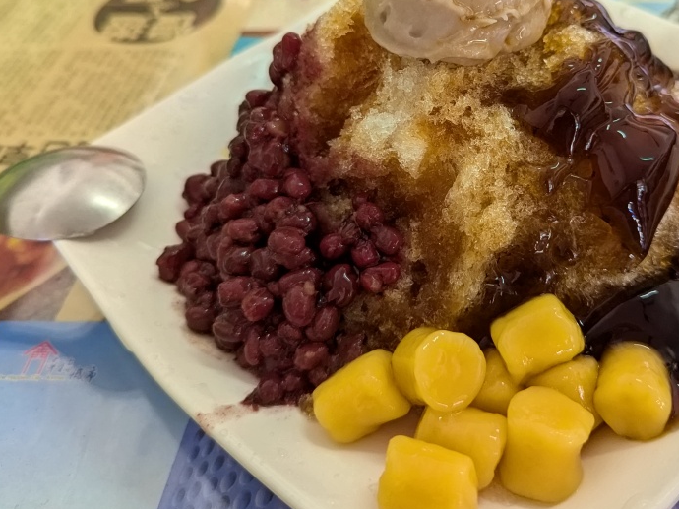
- front-most of the pile of red beans at pixel (275, 254), the yellow taro ball at pixel (543, 445): yellow taro ball
- the pile of red beans at pixel (275, 254) ↔ the yellow taro ball at pixel (543, 445) distance (cm): 9.2
- the surface at (455, 31) depth from viewpoint (cm): 21.7
- nearest to cam (the surface at (107, 438)|the surface at (462, 436)): surface at (462, 436)
- camera-to-surface at (529, 123) distance (cm): 22.6
